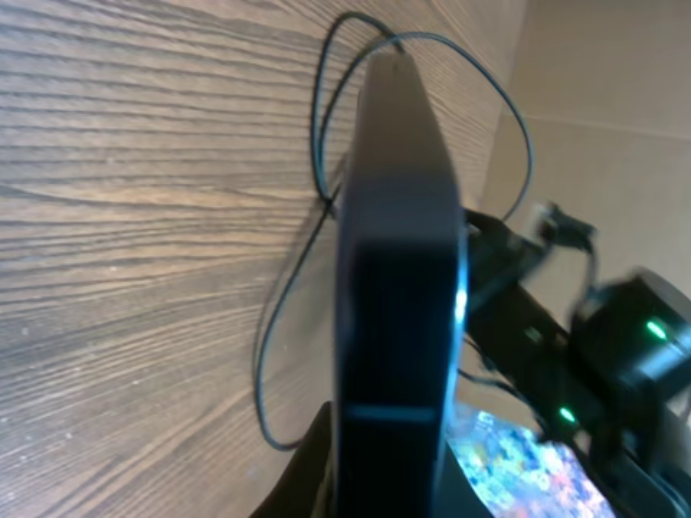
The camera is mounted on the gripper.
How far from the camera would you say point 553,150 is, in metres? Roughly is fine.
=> 0.86
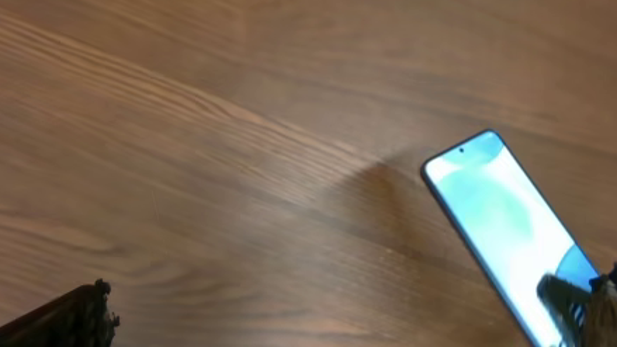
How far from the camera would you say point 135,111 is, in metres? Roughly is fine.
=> 0.44
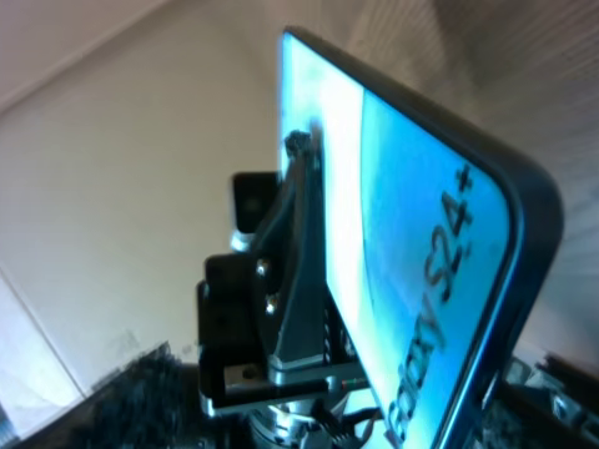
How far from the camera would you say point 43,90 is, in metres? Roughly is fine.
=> 0.81
